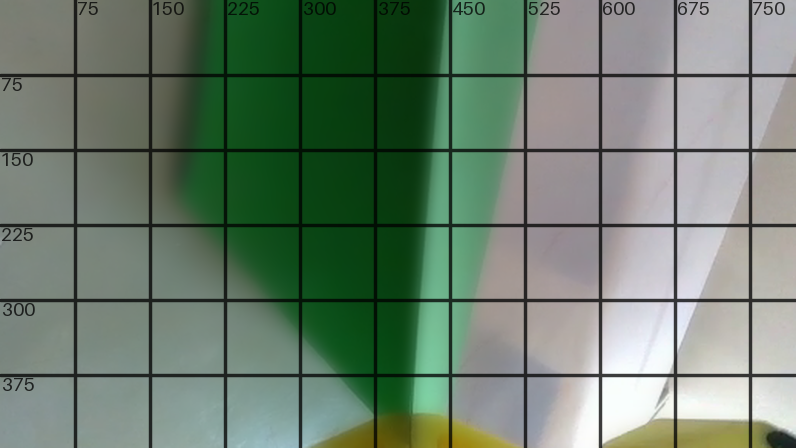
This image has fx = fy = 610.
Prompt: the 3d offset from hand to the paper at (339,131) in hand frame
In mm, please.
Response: left: 9 millimetres, up: 49 millimetres and forward: 4 millimetres

